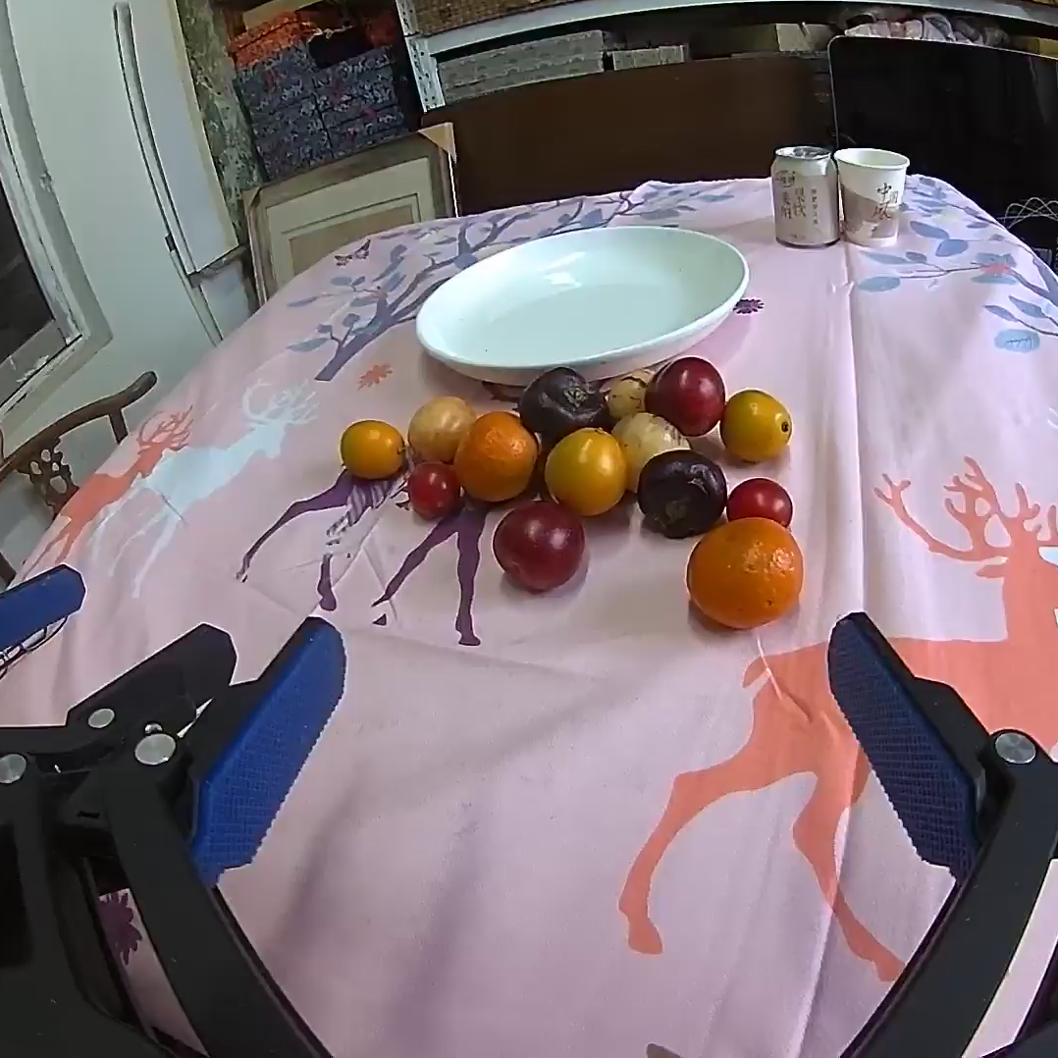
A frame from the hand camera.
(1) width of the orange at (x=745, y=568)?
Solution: 0.045 metres.
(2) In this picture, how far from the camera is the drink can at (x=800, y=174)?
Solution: 0.486 metres.
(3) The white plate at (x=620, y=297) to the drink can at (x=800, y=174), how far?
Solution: 0.209 metres.
